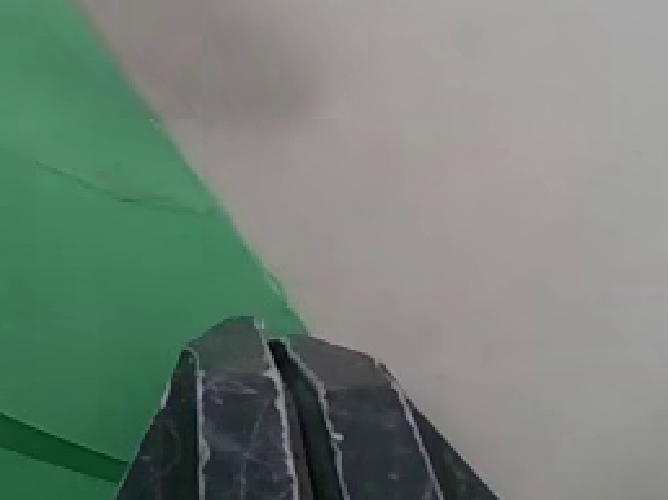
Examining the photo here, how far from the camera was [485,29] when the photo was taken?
0.144 meters

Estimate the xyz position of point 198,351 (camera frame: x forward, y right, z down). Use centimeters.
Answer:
(8.2, -1.1, 0.8)

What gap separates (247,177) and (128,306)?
0.028m

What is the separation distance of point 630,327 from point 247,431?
0.061m

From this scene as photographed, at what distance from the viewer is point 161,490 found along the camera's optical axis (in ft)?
0.225

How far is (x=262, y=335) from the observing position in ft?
0.291

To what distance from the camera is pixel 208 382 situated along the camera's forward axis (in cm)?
7.6

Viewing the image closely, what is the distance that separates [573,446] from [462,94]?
0.050 meters

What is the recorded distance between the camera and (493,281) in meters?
0.121

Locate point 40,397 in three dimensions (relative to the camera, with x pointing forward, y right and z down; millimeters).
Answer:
(101, -30, 15)

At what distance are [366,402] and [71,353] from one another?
4.0 centimetres

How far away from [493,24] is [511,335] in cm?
5.0

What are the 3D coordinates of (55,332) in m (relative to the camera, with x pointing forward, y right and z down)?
(0.105, -0.029, 0.009)

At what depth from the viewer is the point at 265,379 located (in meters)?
0.078

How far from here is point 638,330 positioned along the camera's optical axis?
117 millimetres

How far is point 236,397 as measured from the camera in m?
0.075

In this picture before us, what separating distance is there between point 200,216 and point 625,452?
0.053 m

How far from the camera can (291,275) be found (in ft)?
0.392
